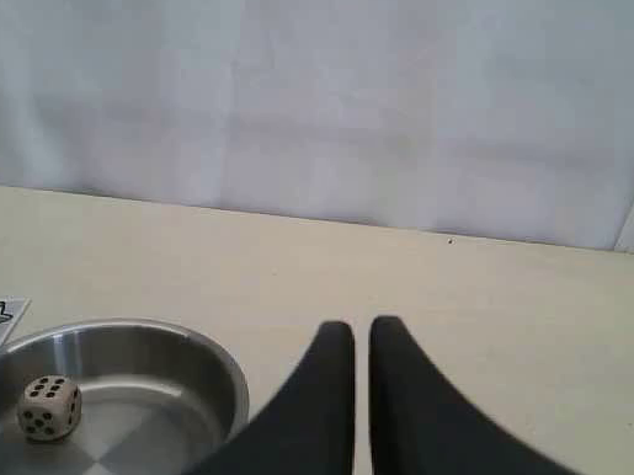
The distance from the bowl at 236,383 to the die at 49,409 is eleven centimetres.
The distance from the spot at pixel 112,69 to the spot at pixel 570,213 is fifty-three centimetres.
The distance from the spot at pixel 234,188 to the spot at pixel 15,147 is twenty-five centimetres.
